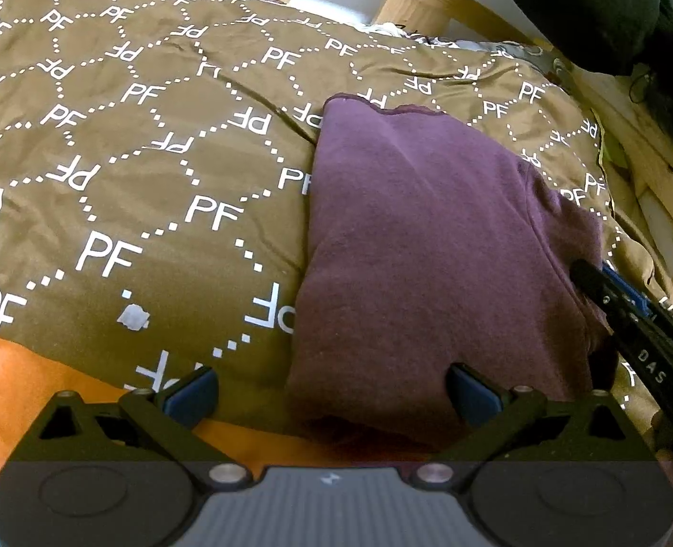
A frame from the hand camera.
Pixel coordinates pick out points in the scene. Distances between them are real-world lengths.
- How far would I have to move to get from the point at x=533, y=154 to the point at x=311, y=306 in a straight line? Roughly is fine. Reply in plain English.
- distance from the point at x=533, y=154 to the point at x=311, y=306 is roughly 36 centimetres
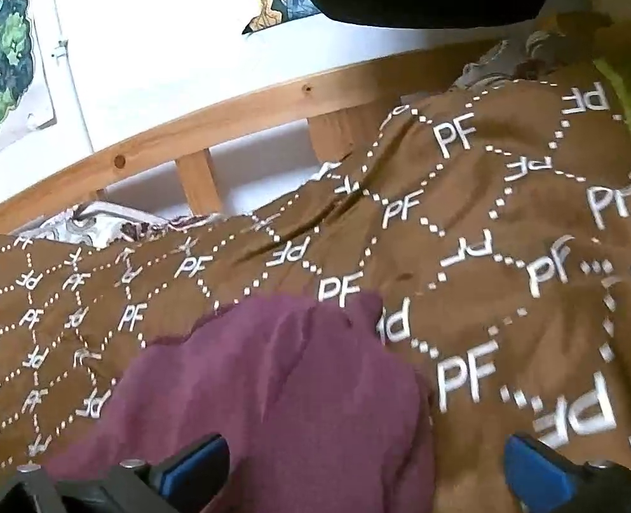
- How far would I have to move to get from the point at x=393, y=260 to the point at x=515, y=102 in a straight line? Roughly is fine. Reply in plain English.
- distance from the point at x=393, y=260 to the point at x=515, y=102 is roughly 15 centimetres
